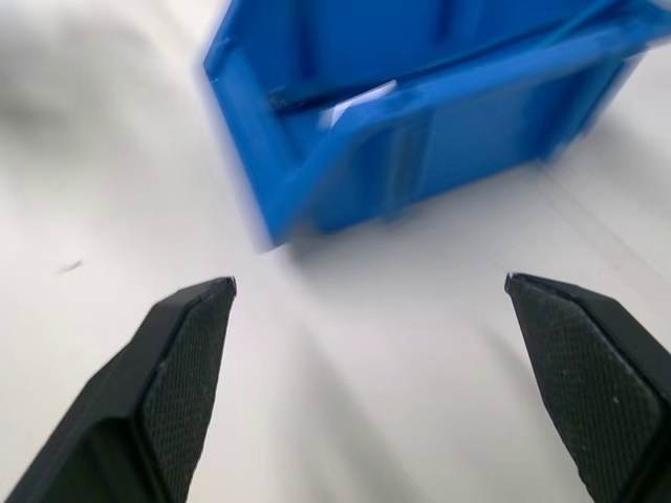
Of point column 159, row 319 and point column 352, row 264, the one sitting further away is point column 352, row 264.
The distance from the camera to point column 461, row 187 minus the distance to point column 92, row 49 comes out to -8.1 cm.
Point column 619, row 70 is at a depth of 14.9 cm.
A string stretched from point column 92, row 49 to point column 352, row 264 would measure 24.6 cm.
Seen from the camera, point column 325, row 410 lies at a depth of 14.6 cm.
